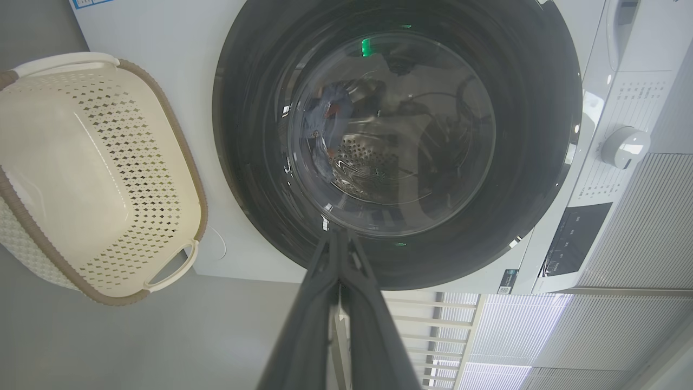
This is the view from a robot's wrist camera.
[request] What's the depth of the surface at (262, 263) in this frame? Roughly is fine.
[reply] 544 mm
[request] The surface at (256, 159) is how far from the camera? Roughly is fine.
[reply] 389 mm
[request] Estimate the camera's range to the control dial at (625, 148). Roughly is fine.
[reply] 311 mm
